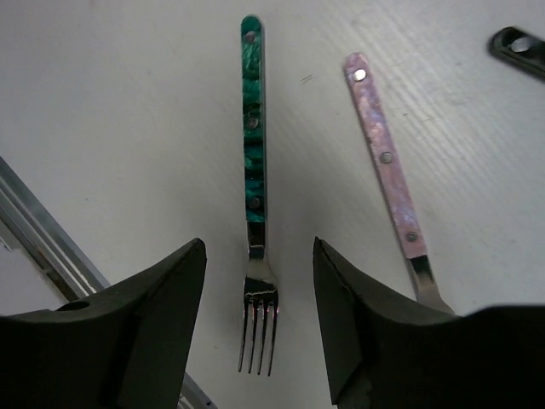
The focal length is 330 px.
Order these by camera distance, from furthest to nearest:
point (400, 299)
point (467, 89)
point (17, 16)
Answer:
point (17, 16) → point (467, 89) → point (400, 299)

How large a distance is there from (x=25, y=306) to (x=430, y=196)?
0.316 m

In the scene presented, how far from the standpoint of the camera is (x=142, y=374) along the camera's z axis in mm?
77

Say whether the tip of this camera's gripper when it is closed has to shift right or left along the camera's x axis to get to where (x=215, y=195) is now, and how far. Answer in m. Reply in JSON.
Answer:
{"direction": "left", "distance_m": 0.030}

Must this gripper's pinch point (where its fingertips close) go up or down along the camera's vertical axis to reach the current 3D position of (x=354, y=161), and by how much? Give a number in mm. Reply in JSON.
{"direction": "up", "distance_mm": 44}

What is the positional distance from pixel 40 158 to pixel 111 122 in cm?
6.8

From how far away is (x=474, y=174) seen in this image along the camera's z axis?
0.591ft

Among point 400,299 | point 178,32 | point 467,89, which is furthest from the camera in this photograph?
point 178,32

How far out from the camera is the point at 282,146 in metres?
0.200

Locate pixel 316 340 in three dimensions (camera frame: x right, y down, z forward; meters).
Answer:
(0.029, 0.088, 0.224)

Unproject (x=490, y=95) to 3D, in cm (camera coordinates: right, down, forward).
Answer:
(11.2, -5.9, 17.0)

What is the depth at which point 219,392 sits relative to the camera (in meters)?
0.252

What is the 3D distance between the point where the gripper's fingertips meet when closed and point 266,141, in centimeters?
7.7

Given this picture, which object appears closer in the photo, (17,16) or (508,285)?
(508,285)

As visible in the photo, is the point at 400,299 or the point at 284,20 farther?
the point at 284,20

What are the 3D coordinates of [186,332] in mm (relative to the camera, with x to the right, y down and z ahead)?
(-30, 43, 116)

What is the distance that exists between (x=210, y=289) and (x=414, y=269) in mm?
133

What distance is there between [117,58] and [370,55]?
155mm

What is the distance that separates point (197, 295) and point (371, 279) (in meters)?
0.070

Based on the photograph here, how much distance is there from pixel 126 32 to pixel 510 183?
24.0 cm

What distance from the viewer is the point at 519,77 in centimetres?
16.6

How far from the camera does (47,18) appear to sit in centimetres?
21.4

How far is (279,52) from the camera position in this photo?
0.616 feet

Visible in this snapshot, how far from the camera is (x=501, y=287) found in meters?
0.190

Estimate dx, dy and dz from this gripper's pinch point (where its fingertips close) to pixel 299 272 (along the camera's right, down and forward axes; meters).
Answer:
(0.023, 0.024, 0.066)

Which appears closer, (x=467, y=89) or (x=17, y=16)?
(x=467, y=89)

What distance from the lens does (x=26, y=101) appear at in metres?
0.232
